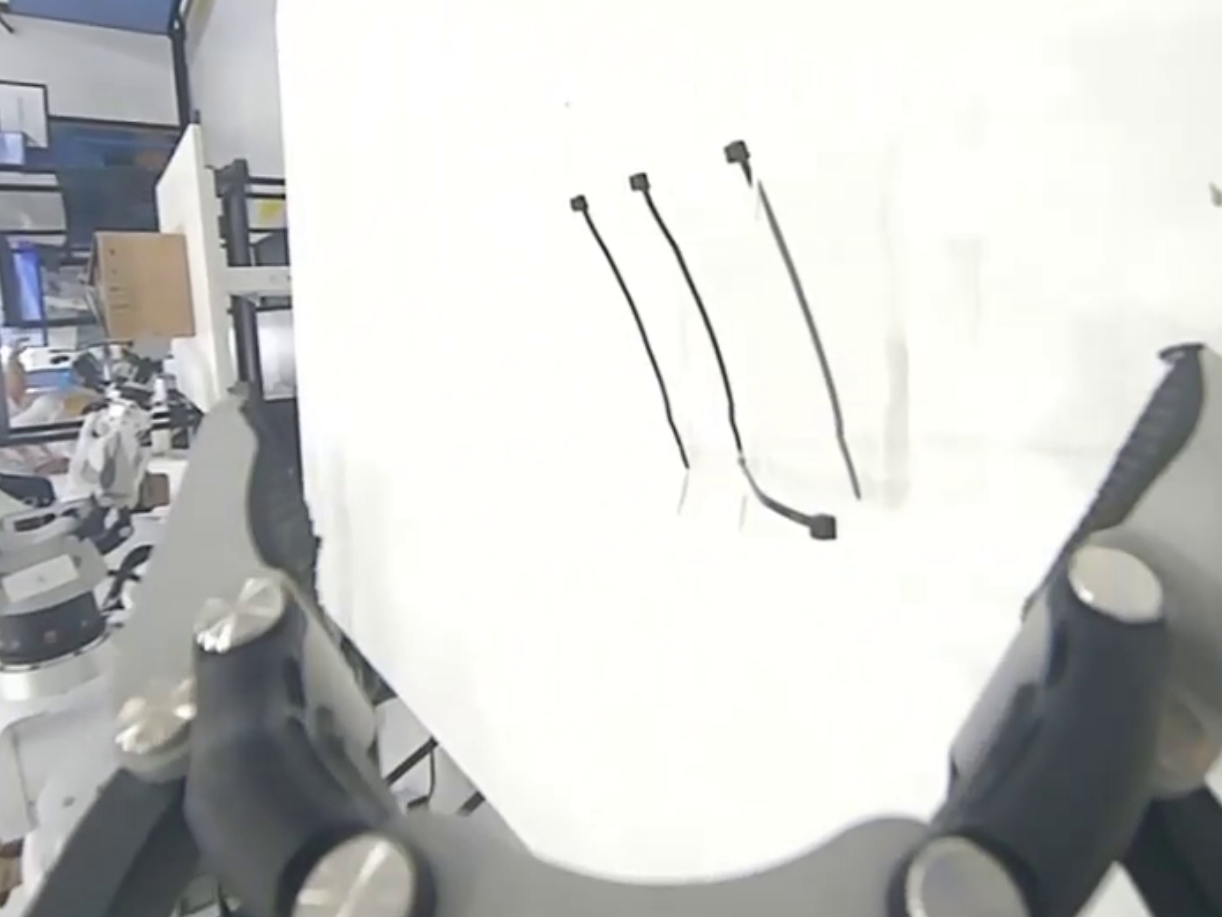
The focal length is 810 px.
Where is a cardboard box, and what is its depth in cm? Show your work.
Pixel: (138, 267)
Edge pixels: (142, 233), (148, 338)
Apparent size = sqrt((148 - 142)^2 + (338 - 233)^2) = 105 px
True size: about 21.9 cm
Depth = focal length * true size / apparent size = 810 * 21.9 / 105 = 168.9 cm
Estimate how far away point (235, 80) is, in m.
3.90
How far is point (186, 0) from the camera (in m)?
4.55
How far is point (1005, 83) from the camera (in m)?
0.18
